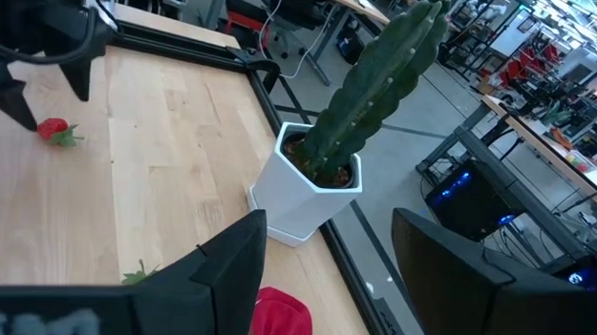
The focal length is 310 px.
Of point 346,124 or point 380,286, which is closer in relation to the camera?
point 346,124

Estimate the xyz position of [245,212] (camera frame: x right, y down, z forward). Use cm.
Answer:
(-8.1, 6.9, 47.5)

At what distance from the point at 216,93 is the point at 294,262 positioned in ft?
1.30

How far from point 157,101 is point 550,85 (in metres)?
3.27

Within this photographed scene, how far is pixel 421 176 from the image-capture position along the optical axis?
2.84 meters

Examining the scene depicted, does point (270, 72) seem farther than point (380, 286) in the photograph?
No

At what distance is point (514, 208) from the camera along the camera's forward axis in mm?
1991

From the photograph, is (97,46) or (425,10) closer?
(425,10)

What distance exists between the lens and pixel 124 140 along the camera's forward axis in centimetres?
45.7

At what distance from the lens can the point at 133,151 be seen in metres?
0.45

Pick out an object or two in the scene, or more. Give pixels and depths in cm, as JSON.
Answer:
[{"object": "red strawberry", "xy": [53, 131], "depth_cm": 38.5}, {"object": "white hexagonal pot", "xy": [311, 190], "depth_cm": 37.3}]

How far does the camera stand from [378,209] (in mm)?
2189

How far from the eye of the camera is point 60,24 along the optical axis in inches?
11.95

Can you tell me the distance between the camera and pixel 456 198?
7.655ft

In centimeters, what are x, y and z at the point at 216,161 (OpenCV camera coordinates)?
(-13.8, -0.9, 51.8)

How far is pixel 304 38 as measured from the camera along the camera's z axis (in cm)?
365.7

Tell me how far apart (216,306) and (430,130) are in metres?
4.11

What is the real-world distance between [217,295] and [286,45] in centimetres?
355.9
